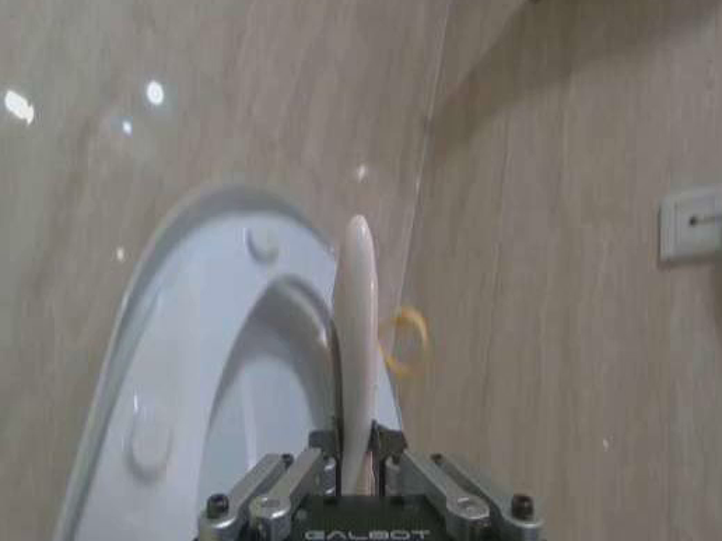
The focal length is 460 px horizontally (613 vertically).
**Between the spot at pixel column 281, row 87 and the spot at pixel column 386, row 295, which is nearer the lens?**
The spot at pixel column 281, row 87

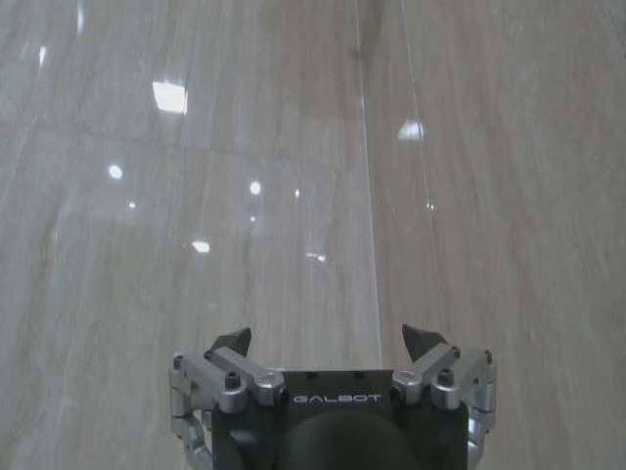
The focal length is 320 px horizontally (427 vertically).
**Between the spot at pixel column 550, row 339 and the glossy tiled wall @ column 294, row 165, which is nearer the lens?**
The spot at pixel column 550, row 339

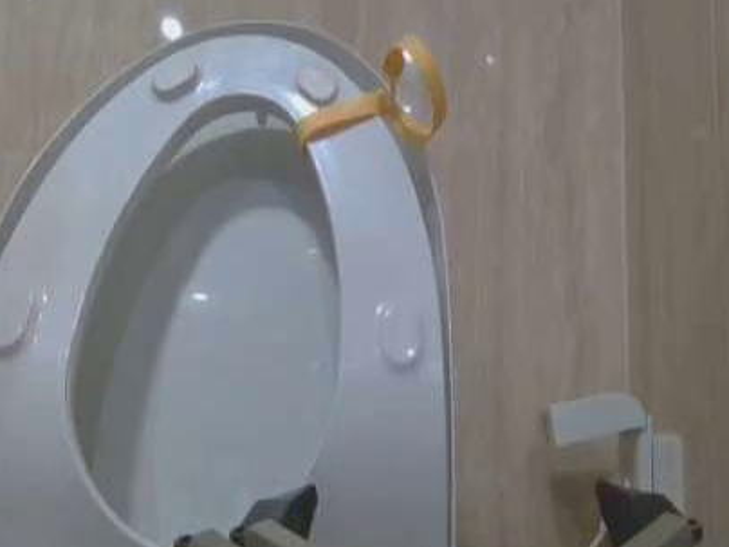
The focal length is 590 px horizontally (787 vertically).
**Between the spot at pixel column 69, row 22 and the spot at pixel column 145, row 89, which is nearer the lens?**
The spot at pixel column 145, row 89

